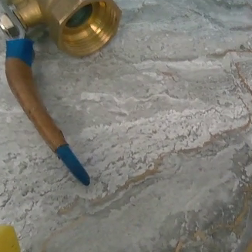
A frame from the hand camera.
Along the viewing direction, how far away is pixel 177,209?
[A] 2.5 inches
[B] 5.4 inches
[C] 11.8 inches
[B]
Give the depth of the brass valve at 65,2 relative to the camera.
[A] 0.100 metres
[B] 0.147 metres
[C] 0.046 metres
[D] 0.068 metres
[B]
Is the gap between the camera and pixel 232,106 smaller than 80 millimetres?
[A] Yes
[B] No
[B]
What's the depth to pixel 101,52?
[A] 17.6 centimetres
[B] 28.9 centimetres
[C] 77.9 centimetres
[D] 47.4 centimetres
[A]
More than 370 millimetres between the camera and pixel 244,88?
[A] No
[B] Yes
[A]
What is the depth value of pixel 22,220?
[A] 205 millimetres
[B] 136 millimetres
[B]
